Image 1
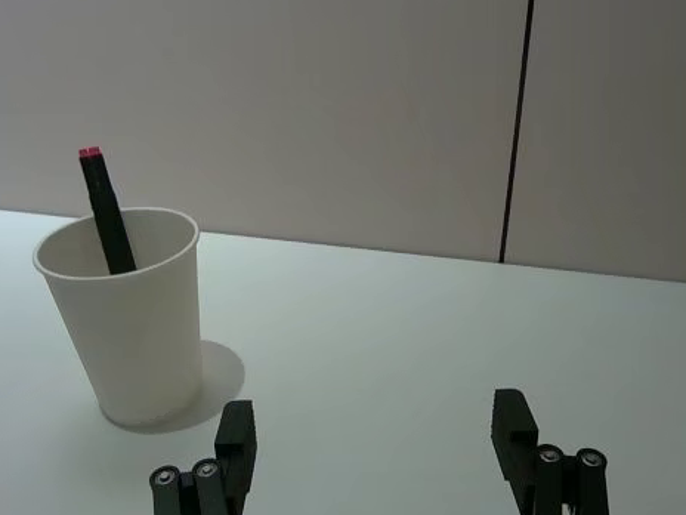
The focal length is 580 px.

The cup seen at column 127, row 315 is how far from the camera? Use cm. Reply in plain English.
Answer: I'd estimate 31.2 cm.
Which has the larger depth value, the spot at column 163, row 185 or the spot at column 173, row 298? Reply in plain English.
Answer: The spot at column 163, row 185 sits farther back.
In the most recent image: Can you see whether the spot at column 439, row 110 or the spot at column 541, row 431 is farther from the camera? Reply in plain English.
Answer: Probably the spot at column 439, row 110.
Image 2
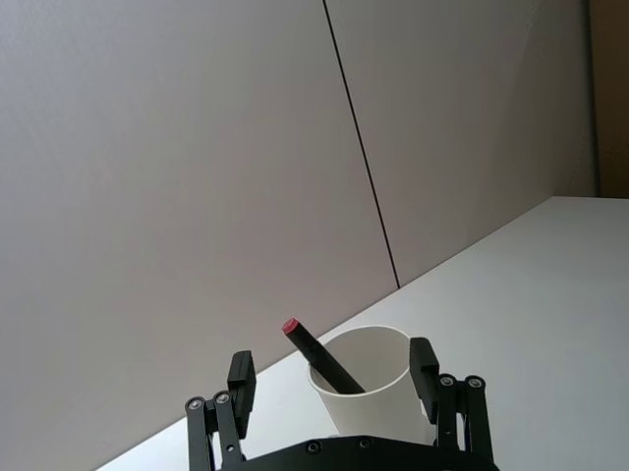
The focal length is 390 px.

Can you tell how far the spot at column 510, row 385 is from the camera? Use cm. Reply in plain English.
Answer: 37.5 cm.
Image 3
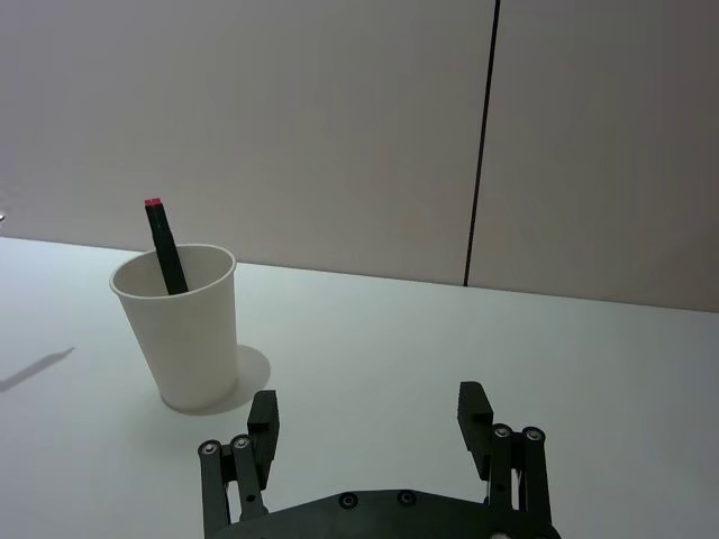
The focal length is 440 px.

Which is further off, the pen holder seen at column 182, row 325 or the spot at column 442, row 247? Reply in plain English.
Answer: It's the spot at column 442, row 247.
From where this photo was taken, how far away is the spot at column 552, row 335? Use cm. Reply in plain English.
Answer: About 43.8 cm from the camera.
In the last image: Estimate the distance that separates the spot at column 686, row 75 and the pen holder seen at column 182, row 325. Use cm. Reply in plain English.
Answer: About 45.5 cm, straight-line.
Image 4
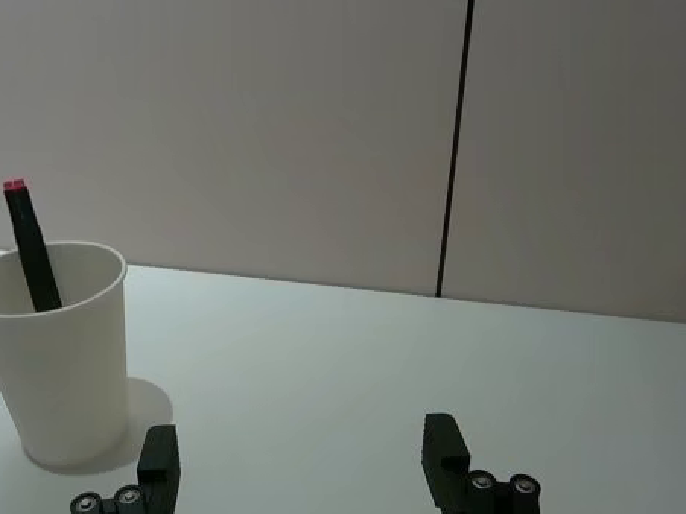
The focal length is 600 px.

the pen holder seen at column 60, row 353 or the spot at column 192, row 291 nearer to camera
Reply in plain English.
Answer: That would be the pen holder seen at column 60, row 353.
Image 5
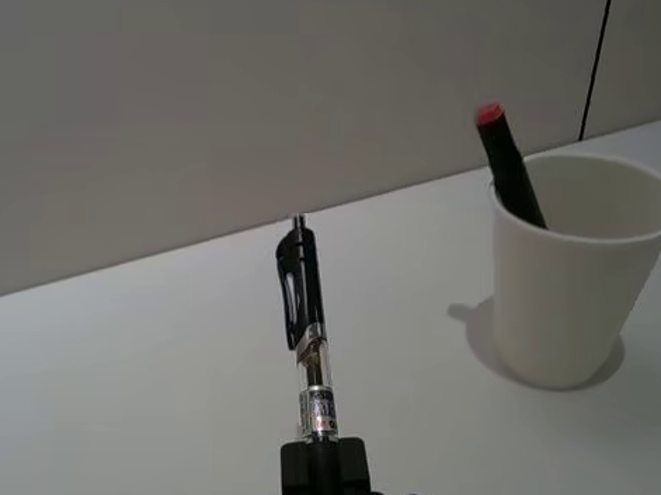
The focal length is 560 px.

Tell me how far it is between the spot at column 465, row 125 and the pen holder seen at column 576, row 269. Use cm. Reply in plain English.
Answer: roughly 28.1 cm
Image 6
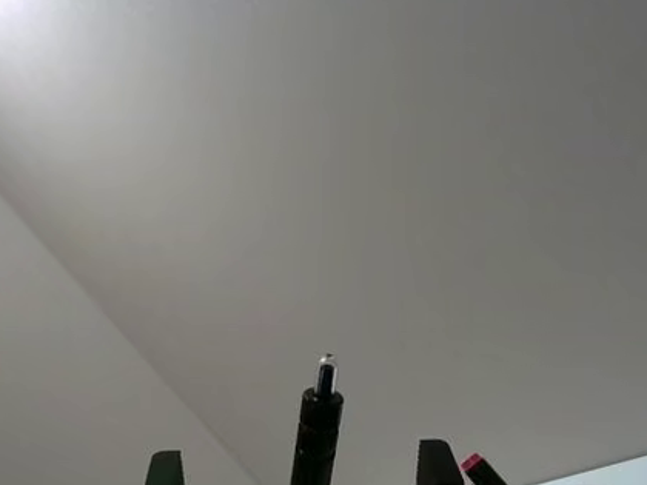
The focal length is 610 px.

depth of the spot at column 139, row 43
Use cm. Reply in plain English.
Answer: It's about 58.8 cm away.
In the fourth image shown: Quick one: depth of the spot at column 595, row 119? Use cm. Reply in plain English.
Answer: Around 44.3 cm.
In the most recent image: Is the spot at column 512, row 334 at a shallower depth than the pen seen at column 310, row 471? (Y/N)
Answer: N
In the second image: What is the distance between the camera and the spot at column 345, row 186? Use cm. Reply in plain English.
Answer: Roughly 54.1 cm from the viewpoint.
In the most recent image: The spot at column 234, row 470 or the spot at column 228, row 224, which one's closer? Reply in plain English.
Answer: The nearer one is the spot at column 228, row 224.
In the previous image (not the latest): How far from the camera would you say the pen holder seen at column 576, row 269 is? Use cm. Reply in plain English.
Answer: 25.2 cm, roughly.
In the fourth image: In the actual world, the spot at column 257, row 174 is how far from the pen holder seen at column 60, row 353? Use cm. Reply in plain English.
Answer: Somewhere around 25.8 cm.
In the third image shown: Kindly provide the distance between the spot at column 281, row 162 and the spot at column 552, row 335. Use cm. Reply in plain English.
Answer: Approximately 34.8 cm.
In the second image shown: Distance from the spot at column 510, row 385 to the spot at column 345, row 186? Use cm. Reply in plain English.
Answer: Best guess: 30.7 cm.
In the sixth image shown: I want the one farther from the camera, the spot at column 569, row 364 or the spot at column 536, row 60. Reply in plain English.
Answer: Farther: the spot at column 569, row 364
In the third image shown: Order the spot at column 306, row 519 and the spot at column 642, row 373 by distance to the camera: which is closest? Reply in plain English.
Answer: I'd say the spot at column 306, row 519.
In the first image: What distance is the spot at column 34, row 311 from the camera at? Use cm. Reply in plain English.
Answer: It's about 48.0 cm away.
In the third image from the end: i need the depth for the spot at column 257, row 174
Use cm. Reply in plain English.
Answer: Roughly 51.0 cm.
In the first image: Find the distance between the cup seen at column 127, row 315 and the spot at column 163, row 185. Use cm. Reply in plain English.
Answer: Estimated: 30.0 cm.
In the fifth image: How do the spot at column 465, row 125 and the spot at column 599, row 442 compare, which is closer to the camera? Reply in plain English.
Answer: the spot at column 599, row 442
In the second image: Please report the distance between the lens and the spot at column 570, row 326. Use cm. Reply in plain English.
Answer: Depth: 42.9 cm.
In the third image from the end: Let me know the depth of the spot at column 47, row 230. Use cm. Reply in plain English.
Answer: Estimated at 57.5 cm.
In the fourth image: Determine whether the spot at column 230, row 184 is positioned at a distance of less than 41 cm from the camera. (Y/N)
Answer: N
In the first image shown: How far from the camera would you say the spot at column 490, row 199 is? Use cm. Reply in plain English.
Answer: That's 49.5 cm.
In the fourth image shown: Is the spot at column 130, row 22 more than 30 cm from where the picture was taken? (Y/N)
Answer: Y
